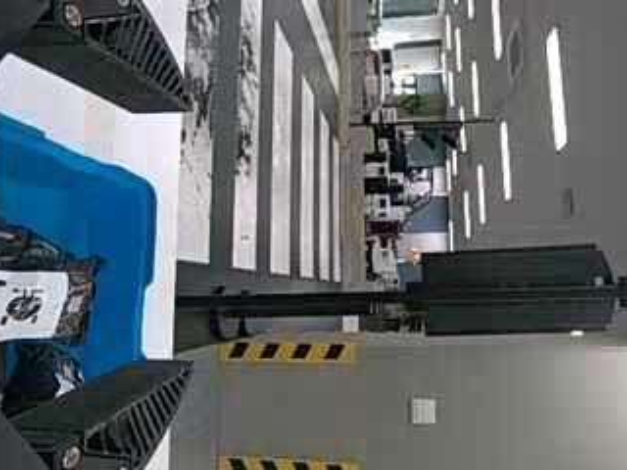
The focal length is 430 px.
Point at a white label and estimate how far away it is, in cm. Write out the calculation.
Location: (30, 292)
Opposite edges: (29, 337), (31, 272)
Size in the image = √((31 - 29)² + (337 - 272)²) = 65 px
Physical size ≈ 5.2 cm
Depth = focal length · physical size / size in the image = 430 · 5.2 / 65 = 34.4 cm
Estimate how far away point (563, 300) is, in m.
1.580
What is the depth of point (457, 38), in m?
8.225
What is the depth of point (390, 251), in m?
9.210
